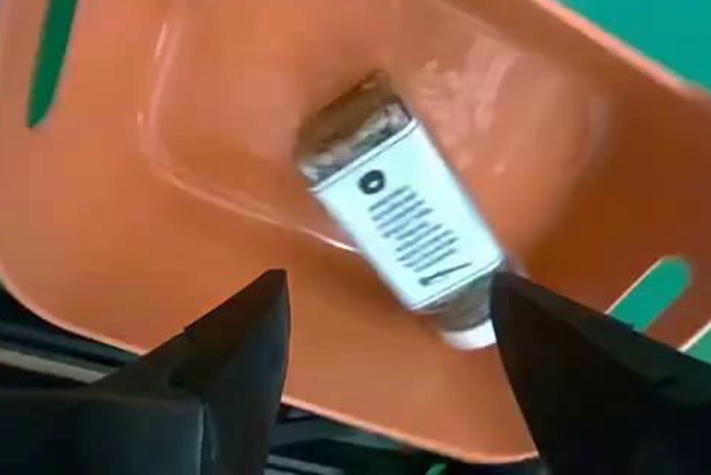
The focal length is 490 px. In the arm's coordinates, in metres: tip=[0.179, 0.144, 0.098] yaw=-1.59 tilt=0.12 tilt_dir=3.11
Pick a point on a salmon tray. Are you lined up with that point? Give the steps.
Salmon tray: pixel (87, 206)
Spot straight below the gripper: (381, 186)
Gap right in the picture ≈ -0.098 m
Gap up in the picture ≈ -0.007 m
Picture right, in the arm's axes = (cos(yaw), sin(yaw)) = (cos(-1.59), sin(-1.59)) = (-0.019, -1.000)
Picture up, in the arm's axes = (-sin(yaw), cos(yaw)) = (1.000, -0.019)
Move = gap right · picture right + gap up · picture up = -0.098 · (-0.019, -1.000) + (-0.007) · (1.000, -0.019) = (-0.005, 0.098) m
Goal = tip + move = (0.179, 0.144) + (-0.005, 0.098) = (0.174, 0.242) m
Length of the move = √((-0.005)² + 0.098²) = 0.098 m
Lined up (within 0.02 m)? 0.098 ≥ 0.02, so no
